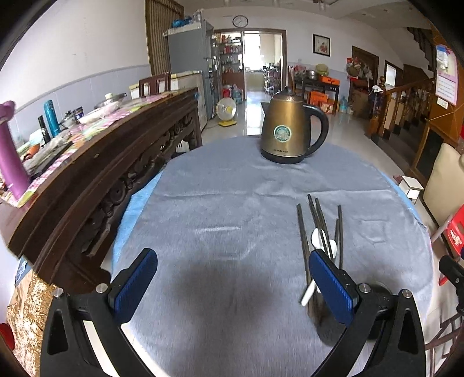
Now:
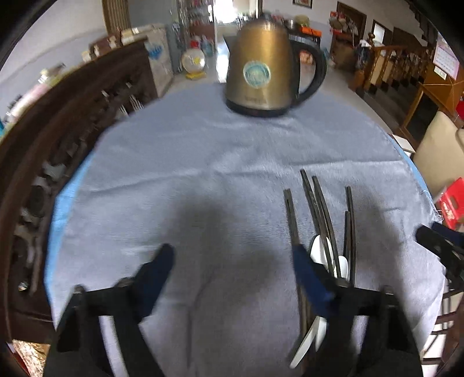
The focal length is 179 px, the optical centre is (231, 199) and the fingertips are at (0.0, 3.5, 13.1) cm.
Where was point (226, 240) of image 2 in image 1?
[261, 227]
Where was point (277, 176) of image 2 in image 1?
[292, 198]
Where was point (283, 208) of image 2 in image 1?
[295, 214]
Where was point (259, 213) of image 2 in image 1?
[280, 215]
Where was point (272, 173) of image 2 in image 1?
[289, 196]
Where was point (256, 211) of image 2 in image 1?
[279, 214]
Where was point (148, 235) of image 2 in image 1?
[211, 223]
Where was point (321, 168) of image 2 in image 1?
[322, 194]
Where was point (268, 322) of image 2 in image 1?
[286, 274]
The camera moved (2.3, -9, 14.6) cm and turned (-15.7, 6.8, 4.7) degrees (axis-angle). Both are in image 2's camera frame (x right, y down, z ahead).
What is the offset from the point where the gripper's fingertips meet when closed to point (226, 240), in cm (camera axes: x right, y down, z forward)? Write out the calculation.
In image 1: (261, 227)
Lens distortion: small
Without the rotation = (261, 227) rotated by (15.7, -6.8, -4.7) degrees = (239, 176)
Parallax in y = 176 - 240 = -64 px
Pixels from centre = 176 - 199 = -23 px
Depth = (focal length * move down - pixels from centre * move ahead) / parallax = (179 * (-9) - (-23) * 14.6) / (-64) = (-1611 - (-335.8)) / (-64) = -1275.2 / (-64) = 19.9 cm
Right of the camera = (x - centre x) * depth / focal length = (226 - 231) * 19.9 / 179 = -0.6 cm
Down from the camera = (y - centre y) * depth / focal length = (240 - 199) * 19.9 / 179 = 4.6 cm
Offset = (right, down, depth) - fingertips = (-0.6, 4.6, 19.9) - (0.0, 3.5, 13.1) = (-0.6, 1.1, 6.8) cm
Between the fingers? no
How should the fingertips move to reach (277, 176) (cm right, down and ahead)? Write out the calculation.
In image 1: (292, 198)
Lens distortion: small
Without the rotation = (292, 198) rotated by (15.7, -6.8, -4.7) degrees = (269, 144)
Parallax in y = 144 - 176 = -32 px
Pixels from centre = 144 - 199 = -55 px
Depth = (focal length * move down - pixels from centre * move ahead) / parallax = (179 * (-9) - (-55) * 14.6) / (-32) = (-1611 - (-803)) / (-32) = -808 / (-32) = 25.2 cm
Right of the camera = (x - centre x) * depth / focal length = (277 - 231) * 25.2 / 179 = 6.5 cm
Down from the camera = (y - centre y) * depth / focal length = (176 - 199) * 25.2 / 179 = -3.2 cm
Offset = (right, down, depth) - fingertips = (6.5, -3.2, 25.2) - (0.0, 3.5, 13.1) = (6.5, -6.7, 12.1) cm
Between the fingers? no
